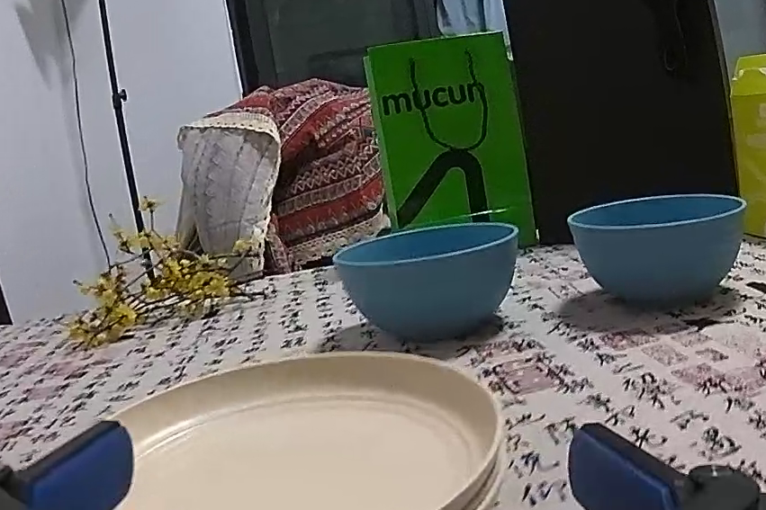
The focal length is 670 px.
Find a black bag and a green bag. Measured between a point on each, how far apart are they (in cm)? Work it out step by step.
Black bag: at (617, 99), depth ≈ 73.8 cm
Green bag: at (445, 133), depth ≈ 81.6 cm
Gap in the image plane ≈ 20.3 cm
Depth gap = 81.6 - 73.8 = 7.8 cm
Distance = √(gap in the image plane² + depth gap²) = √(20.3² + 7.8²) = 21.7 cm
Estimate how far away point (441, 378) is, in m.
0.334
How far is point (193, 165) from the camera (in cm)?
144.4
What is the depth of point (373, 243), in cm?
61.7
